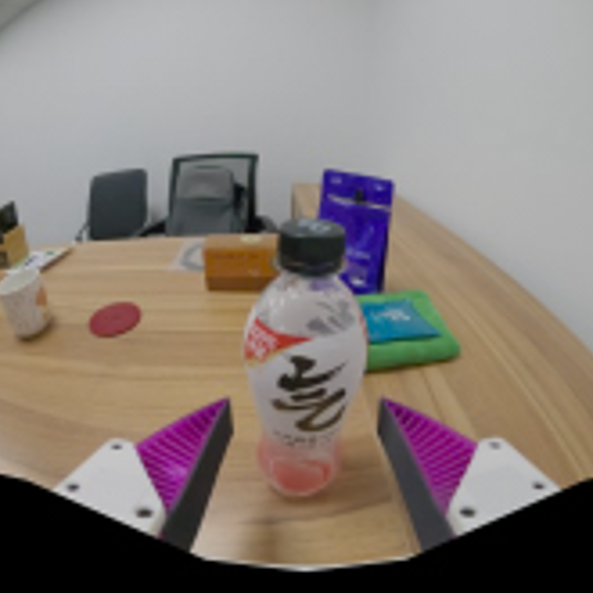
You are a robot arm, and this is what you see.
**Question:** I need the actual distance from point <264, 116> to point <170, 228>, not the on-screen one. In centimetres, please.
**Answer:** approximately 83.7 cm

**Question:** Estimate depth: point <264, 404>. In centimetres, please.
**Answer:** approximately 16.0 cm

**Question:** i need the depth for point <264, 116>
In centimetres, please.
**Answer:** approximately 154.1 cm

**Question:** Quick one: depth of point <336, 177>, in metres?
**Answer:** approximately 0.461 m

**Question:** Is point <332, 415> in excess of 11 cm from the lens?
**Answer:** yes

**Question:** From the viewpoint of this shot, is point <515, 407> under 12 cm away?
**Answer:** no

